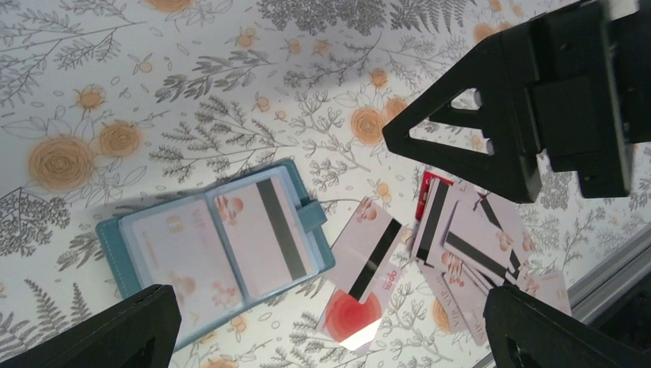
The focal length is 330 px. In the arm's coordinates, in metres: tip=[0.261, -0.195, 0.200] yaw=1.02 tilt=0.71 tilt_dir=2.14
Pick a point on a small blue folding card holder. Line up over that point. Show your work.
Small blue folding card holder: pixel (229, 243)
Where the gripper would land: (253, 268)
Gap right in the picture ≈ -0.019 m
Gap up in the picture ≈ 0.019 m
Picture right, in the arm's axes = (cos(yaw), sin(yaw)) = (cos(1.02), sin(1.02)) = (0.523, 0.852)
Picture up, in the arm's axes = (-sin(yaw), cos(yaw)) = (-0.852, 0.523)
Move = gap right · picture right + gap up · picture up = -0.019 · (0.523, 0.852) + 0.019 · (-0.852, 0.523) = (-0.026, -0.006) m
Goal = tip + move = (0.261, -0.195) + (-0.026, -0.006) = (0.235, -0.201) m
Distance to move = √((-0.026)² + (-0.006)²) = 0.027 m
Lined up before the move (within 0.02 m)? 0.027 ≥ 0.02, so no
